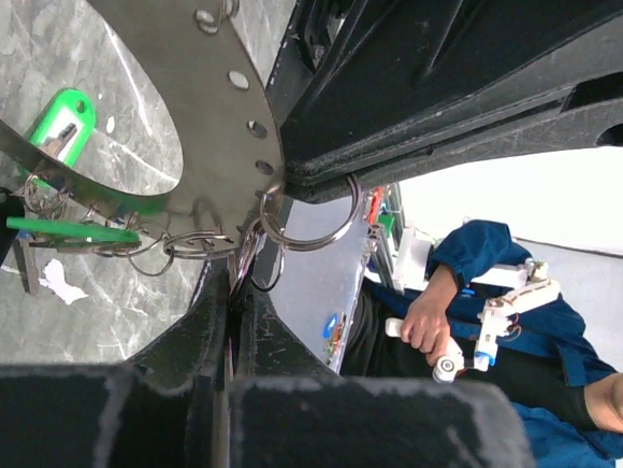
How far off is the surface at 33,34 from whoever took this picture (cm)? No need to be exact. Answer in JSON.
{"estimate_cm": 18}
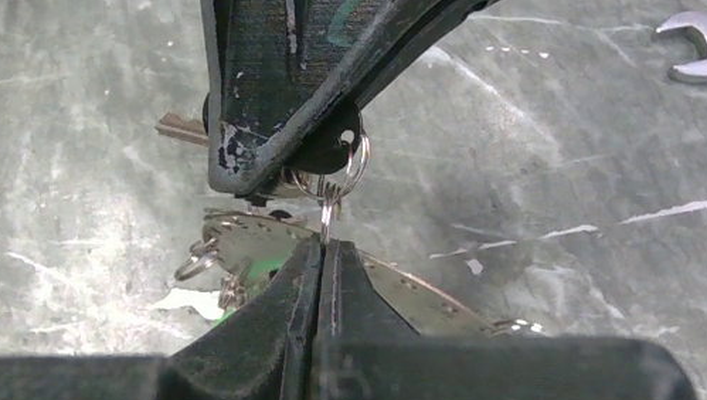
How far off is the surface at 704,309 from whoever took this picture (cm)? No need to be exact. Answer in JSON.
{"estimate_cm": 28}
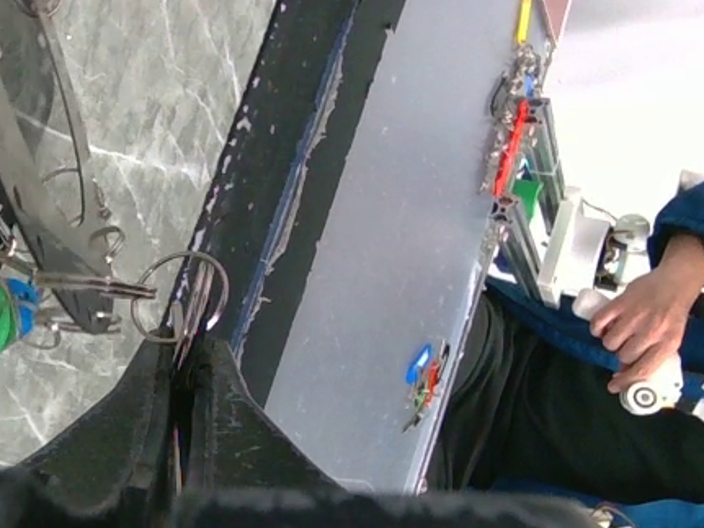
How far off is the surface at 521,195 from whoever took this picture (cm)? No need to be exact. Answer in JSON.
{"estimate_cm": 89}
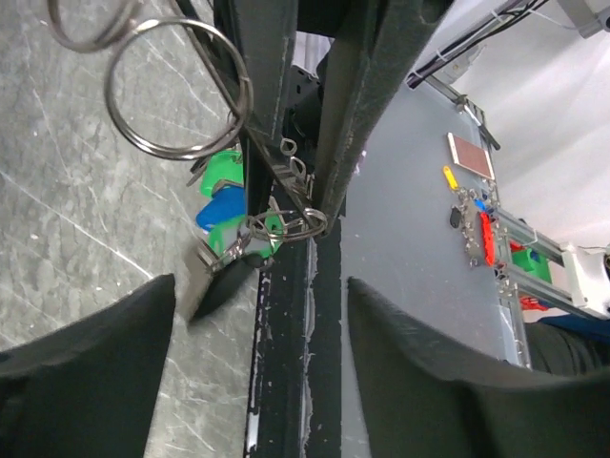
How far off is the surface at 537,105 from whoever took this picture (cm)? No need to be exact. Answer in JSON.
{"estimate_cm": 128}
